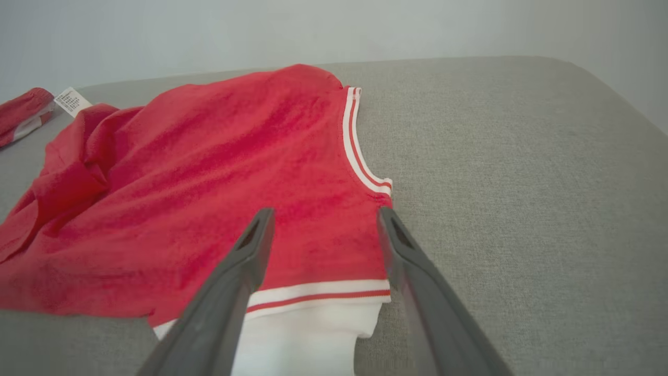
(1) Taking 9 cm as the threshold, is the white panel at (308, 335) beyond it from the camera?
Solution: Yes.
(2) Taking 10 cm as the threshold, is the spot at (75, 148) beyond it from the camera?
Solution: Yes.
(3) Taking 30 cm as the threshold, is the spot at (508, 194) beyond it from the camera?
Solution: No.
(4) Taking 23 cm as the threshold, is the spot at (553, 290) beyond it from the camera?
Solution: No.
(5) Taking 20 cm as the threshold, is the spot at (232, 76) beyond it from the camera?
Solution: Yes.
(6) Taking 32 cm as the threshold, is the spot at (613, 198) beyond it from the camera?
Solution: No.
